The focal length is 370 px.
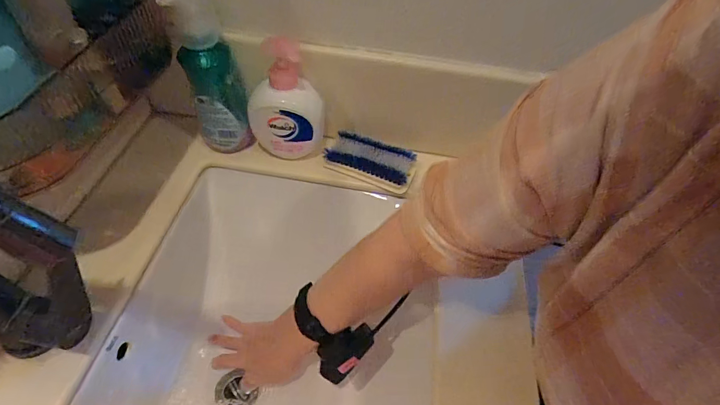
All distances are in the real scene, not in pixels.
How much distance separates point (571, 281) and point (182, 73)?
47.7 centimetres

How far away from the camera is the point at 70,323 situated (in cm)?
35.6

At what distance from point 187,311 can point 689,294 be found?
61.5 centimetres

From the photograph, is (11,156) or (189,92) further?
(189,92)

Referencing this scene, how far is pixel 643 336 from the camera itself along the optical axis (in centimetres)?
21.3

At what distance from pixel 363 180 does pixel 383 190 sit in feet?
0.109

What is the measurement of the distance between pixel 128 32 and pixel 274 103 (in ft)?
0.574

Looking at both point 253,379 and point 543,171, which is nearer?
point 543,171

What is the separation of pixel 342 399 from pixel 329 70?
443 millimetres

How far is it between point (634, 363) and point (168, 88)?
541mm

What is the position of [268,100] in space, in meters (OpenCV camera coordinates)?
(-0.121, -0.135, 0.493)

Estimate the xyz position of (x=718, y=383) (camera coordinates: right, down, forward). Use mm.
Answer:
(179, 91, 186)

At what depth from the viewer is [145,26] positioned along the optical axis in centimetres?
41.5

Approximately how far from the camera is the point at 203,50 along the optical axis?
0.451m

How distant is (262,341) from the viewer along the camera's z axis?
1.628 ft

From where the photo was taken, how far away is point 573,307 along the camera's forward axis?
25.1cm

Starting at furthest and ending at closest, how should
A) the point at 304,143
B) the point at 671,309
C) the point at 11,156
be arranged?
the point at 304,143
the point at 11,156
the point at 671,309

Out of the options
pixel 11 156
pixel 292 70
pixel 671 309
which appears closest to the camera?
pixel 671 309

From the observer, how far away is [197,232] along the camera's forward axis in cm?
61.1

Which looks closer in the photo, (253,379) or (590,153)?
(590,153)

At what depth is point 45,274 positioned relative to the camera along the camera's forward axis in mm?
336

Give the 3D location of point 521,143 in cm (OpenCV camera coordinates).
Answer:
(10.7, -3.9, 24.8)

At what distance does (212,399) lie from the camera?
53.8 cm
